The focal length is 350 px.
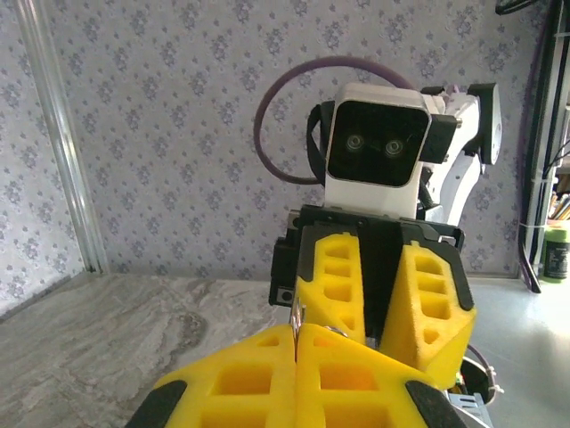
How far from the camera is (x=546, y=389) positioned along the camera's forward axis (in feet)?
1.458

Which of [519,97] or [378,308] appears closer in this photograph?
[378,308]

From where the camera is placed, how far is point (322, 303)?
0.126m

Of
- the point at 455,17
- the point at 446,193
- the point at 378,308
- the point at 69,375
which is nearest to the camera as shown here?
the point at 378,308

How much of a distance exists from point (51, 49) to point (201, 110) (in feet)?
1.248

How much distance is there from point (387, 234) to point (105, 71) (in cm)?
83.2

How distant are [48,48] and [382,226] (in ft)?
3.041

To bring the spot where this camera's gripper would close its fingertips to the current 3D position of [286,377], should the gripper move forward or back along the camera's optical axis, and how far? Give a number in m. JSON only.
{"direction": "back", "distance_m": 0.028}

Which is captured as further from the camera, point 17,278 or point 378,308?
point 17,278

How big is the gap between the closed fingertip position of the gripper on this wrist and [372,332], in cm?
10.9

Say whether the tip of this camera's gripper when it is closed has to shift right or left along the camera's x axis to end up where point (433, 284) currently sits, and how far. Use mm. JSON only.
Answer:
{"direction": "right", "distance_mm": 58}

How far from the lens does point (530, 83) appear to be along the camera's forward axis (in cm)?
61.4

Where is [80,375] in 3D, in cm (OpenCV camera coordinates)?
(-31.5, 24.3, 52.1)

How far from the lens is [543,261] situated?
2.204 feet

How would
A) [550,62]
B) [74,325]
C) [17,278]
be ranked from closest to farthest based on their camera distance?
[550,62], [74,325], [17,278]

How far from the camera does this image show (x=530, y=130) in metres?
0.630

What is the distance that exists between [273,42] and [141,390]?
0.646 m

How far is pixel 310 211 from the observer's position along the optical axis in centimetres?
18.1

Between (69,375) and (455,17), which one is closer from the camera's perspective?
(69,375)

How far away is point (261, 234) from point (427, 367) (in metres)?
0.723

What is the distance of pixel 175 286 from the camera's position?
2.520ft

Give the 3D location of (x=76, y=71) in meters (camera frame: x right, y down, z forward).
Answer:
(-0.491, -0.329, 0.796)

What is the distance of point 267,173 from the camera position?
0.775 m

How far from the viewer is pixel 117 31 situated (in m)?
0.748

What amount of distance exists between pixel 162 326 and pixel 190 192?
1.072ft

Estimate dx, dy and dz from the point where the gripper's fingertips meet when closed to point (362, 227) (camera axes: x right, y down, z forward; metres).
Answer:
(0.036, -0.028, 0.086)

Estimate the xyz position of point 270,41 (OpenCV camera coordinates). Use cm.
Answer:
(-3.8, -34.3, 69.0)
